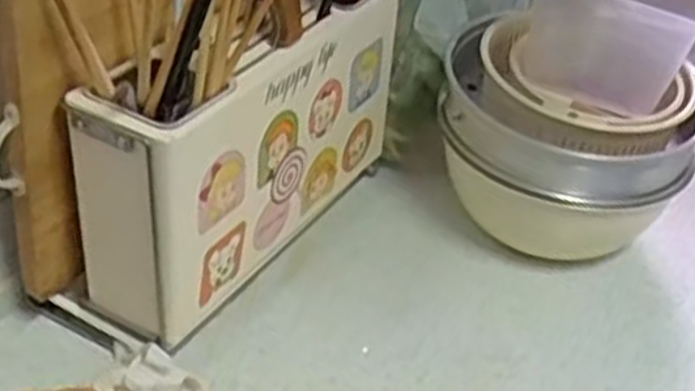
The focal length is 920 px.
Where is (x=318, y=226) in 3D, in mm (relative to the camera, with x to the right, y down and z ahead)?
(-30, 32, 942)

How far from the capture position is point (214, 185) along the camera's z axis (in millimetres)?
704

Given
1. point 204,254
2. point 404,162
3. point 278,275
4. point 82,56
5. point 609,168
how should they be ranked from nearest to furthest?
point 82,56, point 204,254, point 609,168, point 278,275, point 404,162

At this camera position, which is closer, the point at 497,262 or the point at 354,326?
the point at 354,326

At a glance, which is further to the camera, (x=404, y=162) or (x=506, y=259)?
(x=404, y=162)

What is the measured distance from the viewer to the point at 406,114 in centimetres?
101.5

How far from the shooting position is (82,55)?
0.648m

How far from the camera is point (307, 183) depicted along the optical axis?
0.857 metres

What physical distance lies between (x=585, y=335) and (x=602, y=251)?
10.4 cm

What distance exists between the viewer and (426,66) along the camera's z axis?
1.004 metres

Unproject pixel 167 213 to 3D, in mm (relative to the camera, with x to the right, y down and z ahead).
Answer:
(-130, 13, 674)

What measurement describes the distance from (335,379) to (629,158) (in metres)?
0.320

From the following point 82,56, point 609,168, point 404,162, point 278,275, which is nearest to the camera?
point 82,56

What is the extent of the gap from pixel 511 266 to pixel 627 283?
11.5 centimetres

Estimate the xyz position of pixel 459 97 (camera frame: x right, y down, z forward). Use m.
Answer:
(0.104, -0.091, 0.854)

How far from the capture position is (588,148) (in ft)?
2.661

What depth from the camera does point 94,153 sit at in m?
0.670

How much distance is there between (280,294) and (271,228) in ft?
0.265

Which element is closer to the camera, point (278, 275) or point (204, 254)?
point (204, 254)

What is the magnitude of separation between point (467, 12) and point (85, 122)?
19.71 inches

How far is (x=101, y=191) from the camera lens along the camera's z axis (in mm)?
692

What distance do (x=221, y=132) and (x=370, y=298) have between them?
255 mm

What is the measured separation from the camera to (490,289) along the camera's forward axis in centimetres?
89.0
